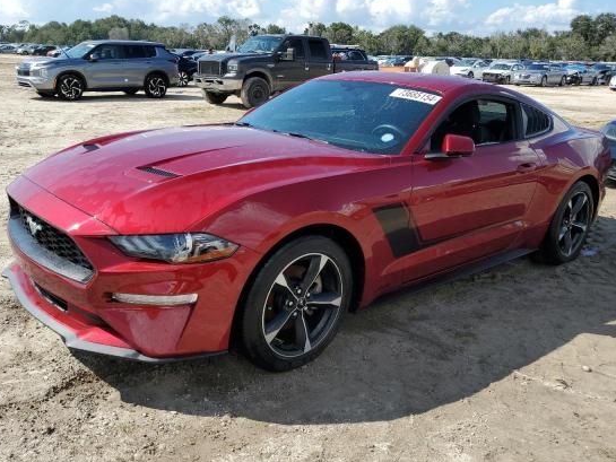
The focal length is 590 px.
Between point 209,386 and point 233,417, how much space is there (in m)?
0.28

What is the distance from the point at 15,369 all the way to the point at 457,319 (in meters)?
2.75

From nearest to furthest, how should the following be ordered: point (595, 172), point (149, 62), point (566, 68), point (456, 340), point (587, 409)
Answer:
point (587, 409), point (456, 340), point (595, 172), point (149, 62), point (566, 68)

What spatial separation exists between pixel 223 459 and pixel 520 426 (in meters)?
1.46

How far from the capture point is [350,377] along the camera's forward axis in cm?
321

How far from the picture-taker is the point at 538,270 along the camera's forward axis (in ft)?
16.7

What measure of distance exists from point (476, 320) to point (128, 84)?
617 inches

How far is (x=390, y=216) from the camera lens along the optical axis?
3.41 meters

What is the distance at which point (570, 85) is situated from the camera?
130 ft

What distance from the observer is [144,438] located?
8.60 feet

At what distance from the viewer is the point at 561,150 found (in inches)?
188

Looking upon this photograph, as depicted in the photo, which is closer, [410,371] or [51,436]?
[51,436]

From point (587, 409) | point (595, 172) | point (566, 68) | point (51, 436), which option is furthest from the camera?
point (566, 68)

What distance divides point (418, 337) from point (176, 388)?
1.56 metres

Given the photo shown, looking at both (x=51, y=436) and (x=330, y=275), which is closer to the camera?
(x=51, y=436)

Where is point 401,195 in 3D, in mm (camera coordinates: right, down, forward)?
(550, -205, 3459)

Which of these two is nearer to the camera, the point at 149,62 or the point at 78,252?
the point at 78,252

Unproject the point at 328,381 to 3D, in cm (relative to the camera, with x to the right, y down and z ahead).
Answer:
(11, 81, 316)

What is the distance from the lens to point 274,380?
123 inches

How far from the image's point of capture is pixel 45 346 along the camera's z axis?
3.31 meters

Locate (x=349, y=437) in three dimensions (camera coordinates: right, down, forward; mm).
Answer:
(194, 962, 2719)

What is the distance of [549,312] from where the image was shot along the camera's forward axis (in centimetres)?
423

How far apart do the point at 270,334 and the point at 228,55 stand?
1353cm
